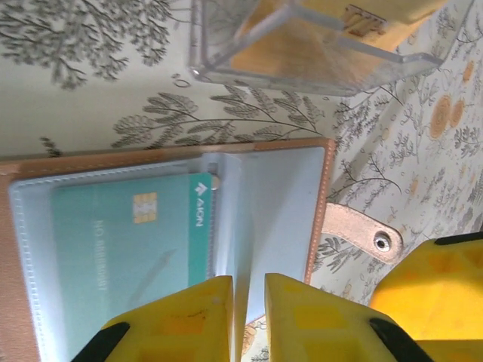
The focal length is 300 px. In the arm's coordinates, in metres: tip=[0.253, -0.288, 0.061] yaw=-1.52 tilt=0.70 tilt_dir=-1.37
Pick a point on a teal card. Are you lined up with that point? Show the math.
Teal card: at (121, 249)
Going straight down, the gripper lands at: (188, 239)
Gap right in the picture ≈ -0.026 m
Gap up in the picture ≈ 0.007 m, ignoring height (the point only appears below the landing spot because of the viewpoint)
Picture right, in the arm's axes = (cos(yaw), sin(yaw)) = (cos(-1.52), sin(-1.52)) = (0.051, -0.999)
Picture up, in the arm's axes = (-sin(yaw), cos(yaw)) = (0.999, 0.051)
Move = gap right × picture right + gap up × picture up = -0.026 × (0.051, -0.999) + 0.007 × (0.999, 0.051) = (0.006, 0.026) m
Goal = tip + move = (0.253, -0.288) + (0.006, 0.026) = (0.259, -0.262) m
Length of the move = √(0.006² + 0.026²) = 0.027 m
Lined up (within 0.02 m)? 0.027 ≥ 0.02, so no
